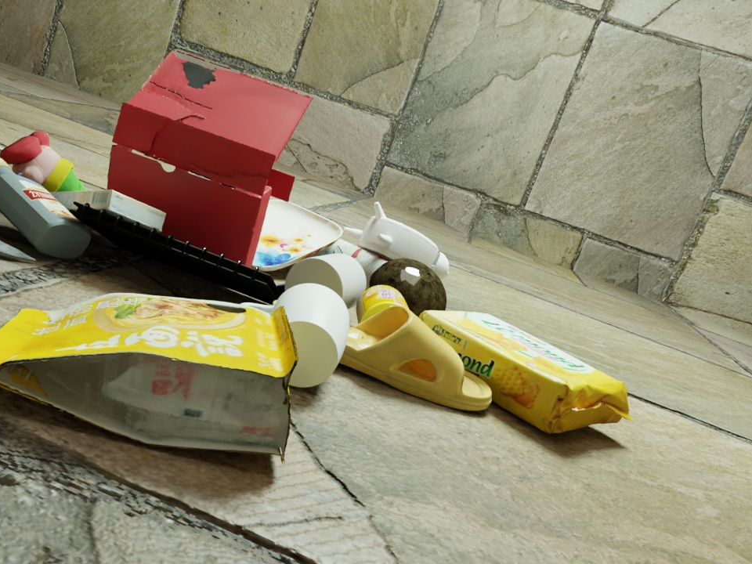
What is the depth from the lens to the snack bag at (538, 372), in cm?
87.4
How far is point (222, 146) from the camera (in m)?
0.87
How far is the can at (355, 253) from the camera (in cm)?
115.2
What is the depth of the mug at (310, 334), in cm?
70.0
